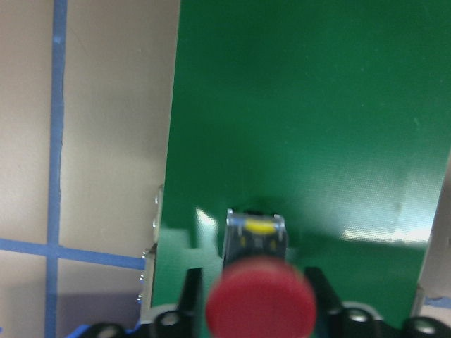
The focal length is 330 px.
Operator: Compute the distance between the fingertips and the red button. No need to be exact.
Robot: 3 centimetres
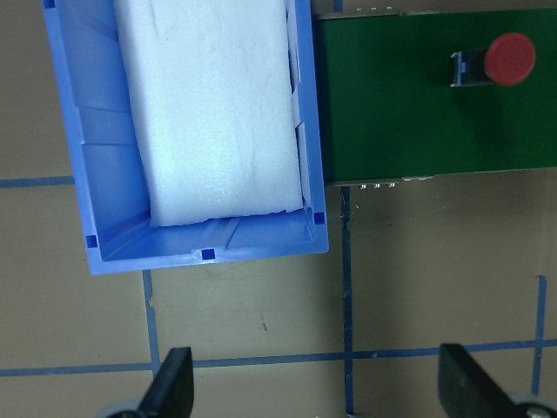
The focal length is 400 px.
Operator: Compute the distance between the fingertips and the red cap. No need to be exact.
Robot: 29 centimetres
